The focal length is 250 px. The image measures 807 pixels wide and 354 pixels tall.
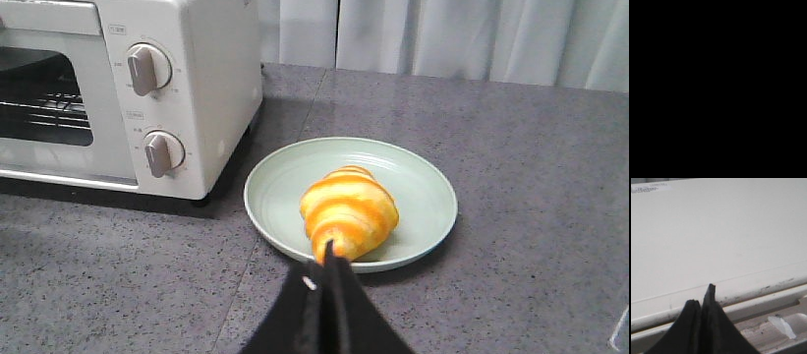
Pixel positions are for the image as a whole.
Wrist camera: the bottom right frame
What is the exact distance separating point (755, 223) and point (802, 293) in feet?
0.272

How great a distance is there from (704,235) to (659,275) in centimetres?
5.9

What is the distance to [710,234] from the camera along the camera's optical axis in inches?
7.68

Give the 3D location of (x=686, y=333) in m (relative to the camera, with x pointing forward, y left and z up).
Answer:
(0.085, 0.011, -0.023)

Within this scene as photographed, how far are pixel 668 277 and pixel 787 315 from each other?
7.0 centimetres

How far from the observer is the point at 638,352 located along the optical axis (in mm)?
123

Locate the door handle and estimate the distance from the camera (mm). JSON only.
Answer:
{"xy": [787, 329], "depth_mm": 133}

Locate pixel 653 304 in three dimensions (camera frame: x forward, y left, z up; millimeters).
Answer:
(129, 34, -20)

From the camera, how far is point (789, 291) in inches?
6.08

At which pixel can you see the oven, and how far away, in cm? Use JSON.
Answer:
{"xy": [694, 237], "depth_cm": 18.9}

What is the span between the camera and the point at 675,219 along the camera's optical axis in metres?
0.216

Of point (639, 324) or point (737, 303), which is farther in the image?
point (737, 303)

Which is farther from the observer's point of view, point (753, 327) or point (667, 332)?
point (753, 327)

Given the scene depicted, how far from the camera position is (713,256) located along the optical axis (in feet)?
0.554

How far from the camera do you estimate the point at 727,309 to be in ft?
0.448

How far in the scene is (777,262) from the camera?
0.167 metres

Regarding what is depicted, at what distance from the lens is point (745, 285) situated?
0.482 ft

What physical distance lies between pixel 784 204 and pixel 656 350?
0.717 feet

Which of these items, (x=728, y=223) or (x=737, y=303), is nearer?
(x=737, y=303)
